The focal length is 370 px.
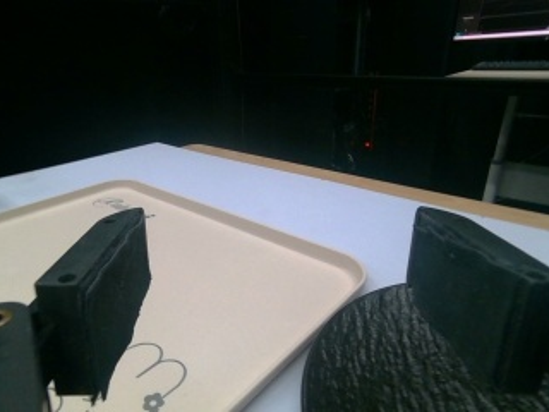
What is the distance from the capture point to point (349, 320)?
0.748ft

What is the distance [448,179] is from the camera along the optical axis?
1.74 metres

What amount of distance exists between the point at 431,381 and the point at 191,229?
256mm

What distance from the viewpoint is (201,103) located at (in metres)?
1.42

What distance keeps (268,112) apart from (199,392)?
1518mm

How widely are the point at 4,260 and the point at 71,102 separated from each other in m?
0.78

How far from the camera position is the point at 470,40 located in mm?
1465

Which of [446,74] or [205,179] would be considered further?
[446,74]

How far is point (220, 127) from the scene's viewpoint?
1541 mm

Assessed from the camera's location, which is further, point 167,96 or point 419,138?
point 419,138

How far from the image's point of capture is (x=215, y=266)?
0.32m

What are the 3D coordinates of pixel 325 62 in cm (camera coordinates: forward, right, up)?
(157.0, 20.7, 59.7)

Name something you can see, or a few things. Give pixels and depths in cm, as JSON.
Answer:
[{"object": "tray", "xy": [225, 277], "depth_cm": 30.1}, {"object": "plate", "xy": [381, 361], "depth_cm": 20.9}]

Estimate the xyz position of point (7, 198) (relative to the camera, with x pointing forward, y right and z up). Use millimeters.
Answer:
(471, -358, 10)

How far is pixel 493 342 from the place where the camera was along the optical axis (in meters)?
0.07

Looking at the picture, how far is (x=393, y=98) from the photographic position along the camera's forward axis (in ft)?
6.03

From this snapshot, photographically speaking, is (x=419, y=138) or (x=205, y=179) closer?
(x=205, y=179)

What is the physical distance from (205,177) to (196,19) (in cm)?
100.6
